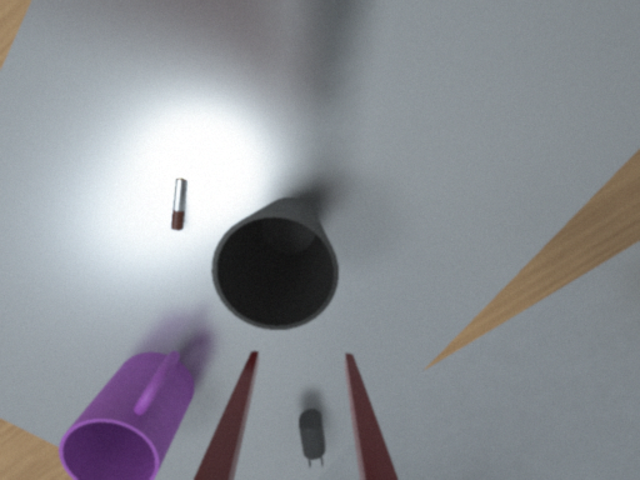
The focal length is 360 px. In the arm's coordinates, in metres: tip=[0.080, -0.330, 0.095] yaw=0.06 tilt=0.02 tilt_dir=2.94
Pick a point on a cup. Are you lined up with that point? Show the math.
Cup: at (276, 266)
Going straight down, the gripper lands at: (310, 244)
Gap right in the picture: about -0.026 m
Gap up in the picture: about -0.011 m
Picture right, in the arm's axes = (cos(yaw), sin(yaw)) = (cos(0.06), sin(0.06)) = (0.998, 0.060)
Picture up, in the arm's axes = (-sin(yaw), cos(yaw)) = (-0.060, 0.998)
Move = gap right * picture right + gap up * picture up = -0.026 * (0.998, 0.060) + (-0.011) * (-0.060, 0.998) = (-0.025, -0.013) m
New position = tip + move = (0.080, -0.330) + (-0.025, -0.013) = (0.055, -0.343) m
Distance to move = sqrt((-0.025)^2 + (-0.013)^2) = 0.028 m
Lined up (within 0.02 m)? 0.028 >= 0.02, so no
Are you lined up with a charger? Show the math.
Charger: at (311, 435)
Going straight down, the gripper lands at: (310, 244)
Gap right in the picture: about 0.009 m
Gap up in the picture: about -0.184 m
Picture right, in the arm's axes = (cos(yaw), sin(yaw)) = (cos(0.06), sin(0.06)) = (0.998, 0.060)
Picture up, in the arm's axes = (-sin(yaw), cos(yaw)) = (-0.060, 0.998)
Move = gap right * picture right + gap up * picture up = 0.009 * (0.998, 0.060) + (-0.184) * (-0.060, 0.998) = (0.020, -0.183) m
New position = tip + move = (0.080, -0.330) + (0.020, -0.183) = (0.100, -0.513) m
Distance to move = sqrt(0.020^2 + (-0.183)^2) = 0.184 m
Lined up (within 0.02 m)? 0.184 >= 0.02, so no
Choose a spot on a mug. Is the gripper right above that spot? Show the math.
Mug: at (121, 406)
Going straight down, the gripper lands at: (310, 244)
Gap right in the picture: about -0.142 m
Gap up in the picture: about -0.120 m
Picture right, in the arm's axes = (cos(yaw), sin(yaw)) = (cos(0.06), sin(0.06)) = (0.998, 0.060)
Picture up, in the arm's axes = (-sin(yaw), cos(yaw)) = (-0.060, 0.998)
Move = gap right * picture right + gap up * picture up = -0.142 * (0.998, 0.060) + (-0.120) * (-0.060, 0.998) = (-0.135, -0.128) m
New position = tip + move = (0.080, -0.330) + (-0.135, -0.128) = (-0.055, -0.458) m
Distance to move = sqrt((-0.135)^2 + (-0.128)^2) = 0.186 m
Lined up (within 0.02 m)? 0.186 >= 0.02, so no
